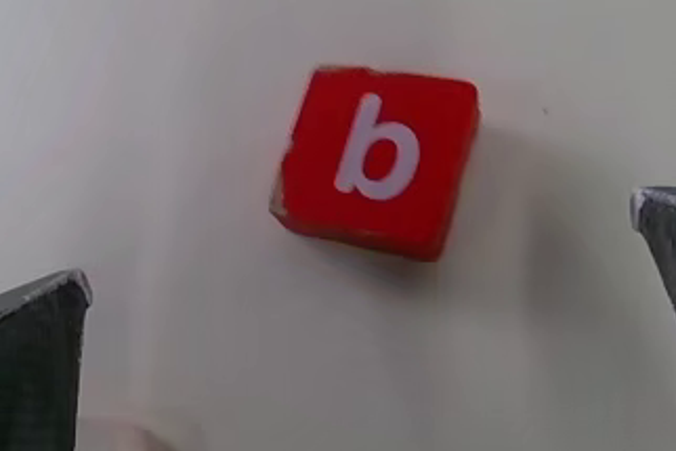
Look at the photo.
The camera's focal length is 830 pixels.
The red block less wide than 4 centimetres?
yes
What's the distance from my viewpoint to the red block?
13.4 centimetres
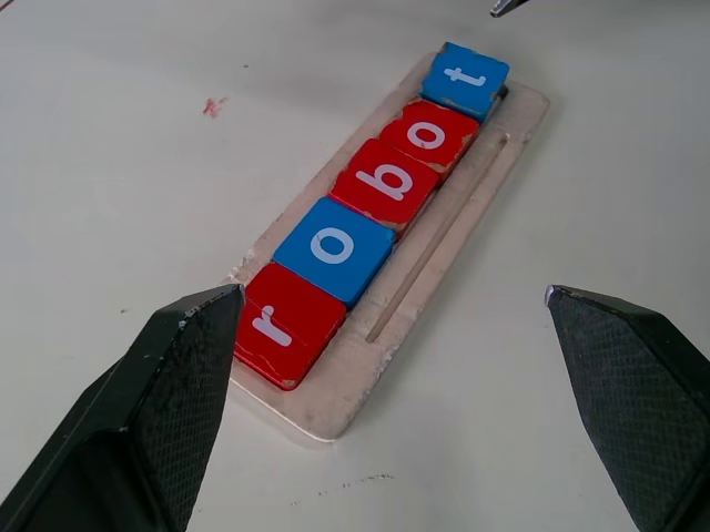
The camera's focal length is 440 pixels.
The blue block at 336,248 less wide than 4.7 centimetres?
yes
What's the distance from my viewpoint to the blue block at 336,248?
15.1 centimetres
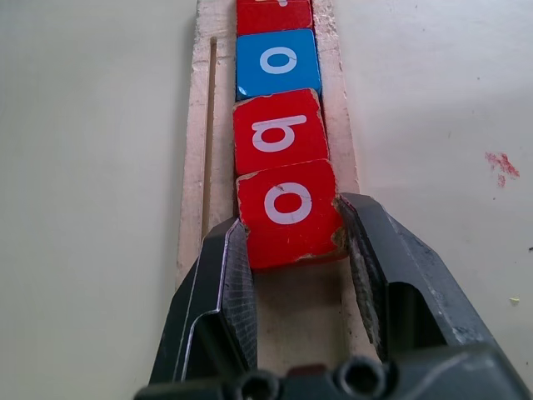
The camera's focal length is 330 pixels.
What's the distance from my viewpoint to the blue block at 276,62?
12.5 centimetres
